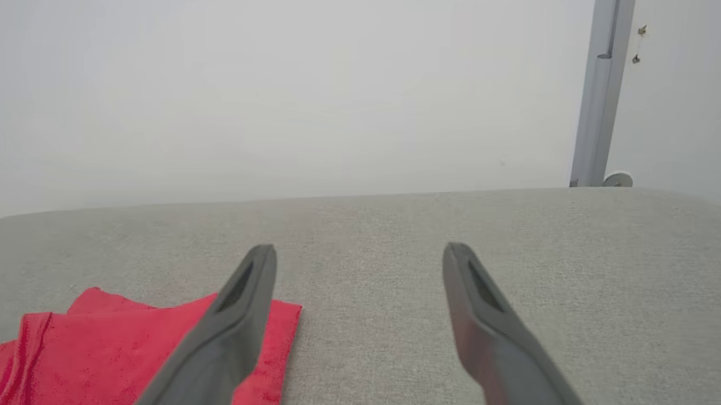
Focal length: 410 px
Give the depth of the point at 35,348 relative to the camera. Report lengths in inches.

roughly 11.0 inches

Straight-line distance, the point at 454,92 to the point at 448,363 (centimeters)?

roughly 40.6 centimeters

